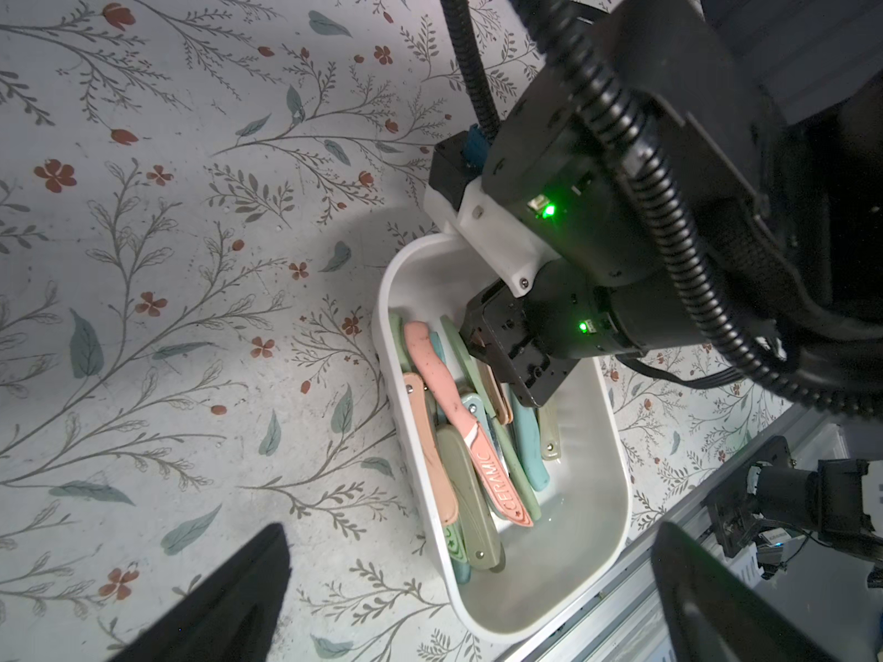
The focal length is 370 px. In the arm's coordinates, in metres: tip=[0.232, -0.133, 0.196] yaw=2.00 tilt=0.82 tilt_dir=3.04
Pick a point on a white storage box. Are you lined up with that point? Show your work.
White storage box: at (559, 555)
Where the gripper would land if lowered vertically: (339, 462)
Error right in the image ≈ 0.167 m
Error up in the image ≈ -0.072 m
Image right, in the arm's axes = (cos(yaw), sin(yaw)) = (cos(2.00), sin(2.00)) = (-0.416, 0.909)
Image up, in the arm's axes = (-sin(yaw), cos(yaw)) = (-0.909, -0.416)
Move = error right × image right + error up × image up = 0.167 × (-0.416, 0.909) + (-0.072) × (-0.909, -0.416) = (-0.004, 0.182) m
Goal = tip + move = (0.232, -0.133) + (-0.004, 0.182) = (0.228, 0.049) m
Distance to move = √((-0.004)² + 0.182²) = 0.182 m
Lined up (within 0.02 m)? 0.182 ≥ 0.02, so no
